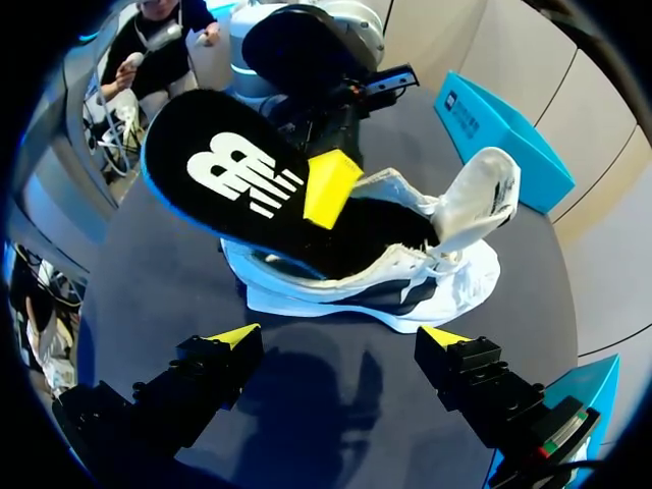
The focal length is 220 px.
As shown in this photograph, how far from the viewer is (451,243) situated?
119 mm

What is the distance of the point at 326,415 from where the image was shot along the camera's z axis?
0.160 metres

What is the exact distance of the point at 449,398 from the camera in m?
0.064

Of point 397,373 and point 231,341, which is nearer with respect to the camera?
point 231,341

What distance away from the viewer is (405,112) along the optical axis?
447 mm

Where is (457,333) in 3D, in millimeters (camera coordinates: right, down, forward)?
(139, 98, 213)

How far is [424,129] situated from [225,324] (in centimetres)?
52.6

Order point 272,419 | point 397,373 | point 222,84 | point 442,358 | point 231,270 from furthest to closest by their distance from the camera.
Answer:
point 222,84 > point 231,270 > point 397,373 > point 272,419 > point 442,358

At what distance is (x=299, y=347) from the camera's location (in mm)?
188

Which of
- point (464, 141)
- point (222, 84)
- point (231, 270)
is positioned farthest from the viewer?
point (222, 84)

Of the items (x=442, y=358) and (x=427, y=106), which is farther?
(x=427, y=106)

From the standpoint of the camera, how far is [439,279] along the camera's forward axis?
0.167m

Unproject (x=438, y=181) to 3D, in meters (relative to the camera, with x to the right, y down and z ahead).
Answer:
(0.169, -0.118, 0.328)

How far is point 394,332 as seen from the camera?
20.7 centimetres

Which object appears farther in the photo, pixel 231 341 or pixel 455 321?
pixel 455 321

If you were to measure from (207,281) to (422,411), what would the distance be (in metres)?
0.271

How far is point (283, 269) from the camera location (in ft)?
0.440

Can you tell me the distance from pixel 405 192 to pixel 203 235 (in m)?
0.230

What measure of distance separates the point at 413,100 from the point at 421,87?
24.1 centimetres

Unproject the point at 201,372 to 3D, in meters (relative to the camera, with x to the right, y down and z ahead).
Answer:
(-0.047, 0.041, 0.052)

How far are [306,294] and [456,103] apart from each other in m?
0.557

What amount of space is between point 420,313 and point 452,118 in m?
0.495

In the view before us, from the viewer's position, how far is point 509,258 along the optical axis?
28.0 centimetres
